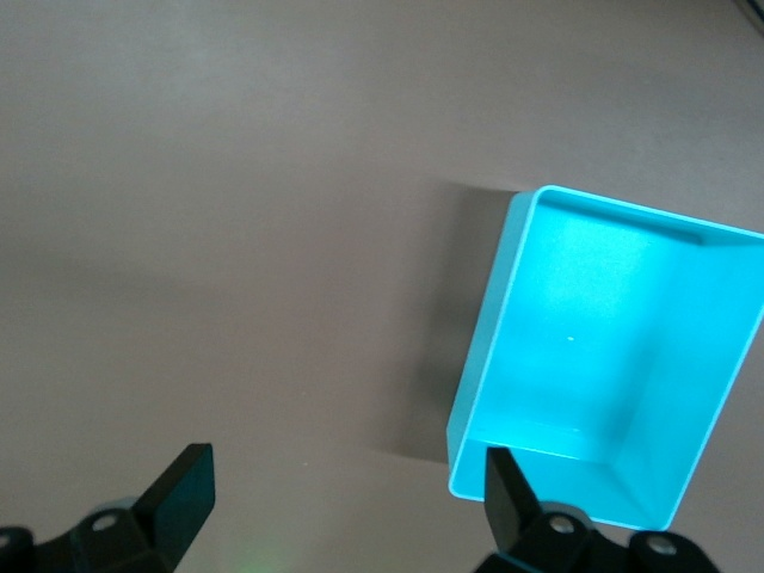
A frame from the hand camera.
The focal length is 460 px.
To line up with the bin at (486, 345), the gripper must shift right.
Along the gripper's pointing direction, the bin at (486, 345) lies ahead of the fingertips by 11.3in.
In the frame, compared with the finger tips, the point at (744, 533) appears lower.
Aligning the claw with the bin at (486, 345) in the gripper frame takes 4.5in right and 1.2in down.
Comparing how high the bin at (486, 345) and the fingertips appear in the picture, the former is higher.
